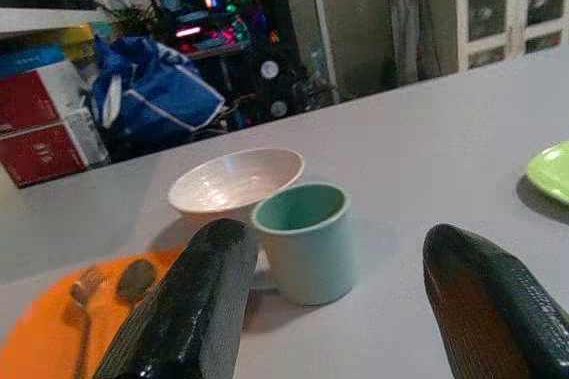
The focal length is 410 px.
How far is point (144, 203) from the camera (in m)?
0.612
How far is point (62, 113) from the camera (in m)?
0.813
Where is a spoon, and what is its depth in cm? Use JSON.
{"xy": [136, 282], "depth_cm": 40.6}
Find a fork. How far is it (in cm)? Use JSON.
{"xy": [91, 279], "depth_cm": 41.2}
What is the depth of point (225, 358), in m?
0.076
